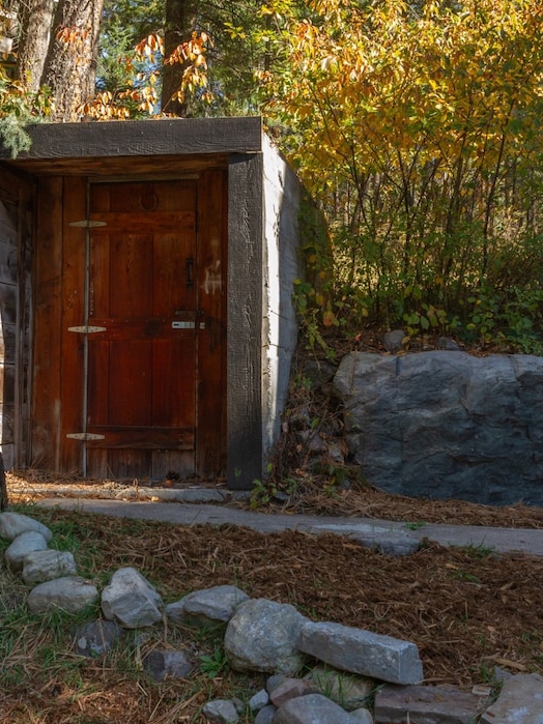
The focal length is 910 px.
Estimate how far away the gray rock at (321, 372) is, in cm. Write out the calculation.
Endpoints: (302, 372), (335, 372)
Real size ≈ 22.4 cm
Size in pixels = 335 − 302 = 33 px
Depth = focal length × real size / size in pixels = 910 × 22.4 / 33 = 617.7 cm
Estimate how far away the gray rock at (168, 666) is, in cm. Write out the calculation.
Endpoints: (143, 664), (194, 664)
Real size ≈ 17.5 cm
Size in pixels = 194 − 143 = 51 px
Depth = focal length × real size / size in pixels = 910 × 17.5 / 51 = 312.3 cm
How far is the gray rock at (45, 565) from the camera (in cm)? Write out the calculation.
Endpoints: (21, 571), (74, 558)
Real size ≈ 21.1 cm
Size in pixels = √((74 − 21)² + (571 − 558)²) = 55 px
Depth = focal length × real size / size in pixels = 910 × 21.1 / 55 = 349.1 cm
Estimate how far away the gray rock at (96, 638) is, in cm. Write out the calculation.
Endpoints: (74, 638), (122, 638)
Real size ≈ 17.1 cm
Size in pixels = 122 − 74 = 48 px
Depth = focal length × real size / size in pixels = 910 × 17.1 / 48 = 324.2 cm
